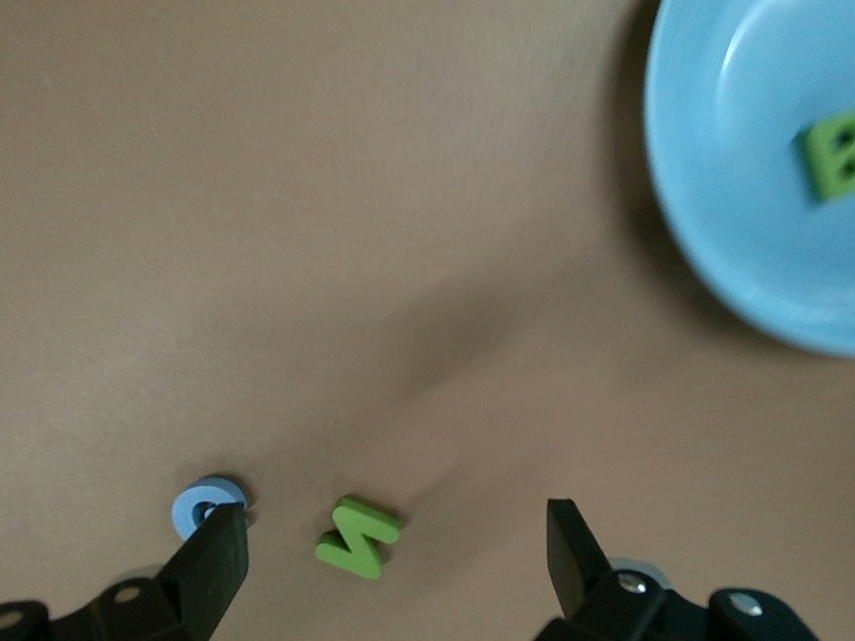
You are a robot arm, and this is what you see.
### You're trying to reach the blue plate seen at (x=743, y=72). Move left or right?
right

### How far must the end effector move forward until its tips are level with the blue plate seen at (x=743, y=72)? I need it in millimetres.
54 mm

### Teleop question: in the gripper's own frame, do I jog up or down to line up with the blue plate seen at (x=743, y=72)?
up

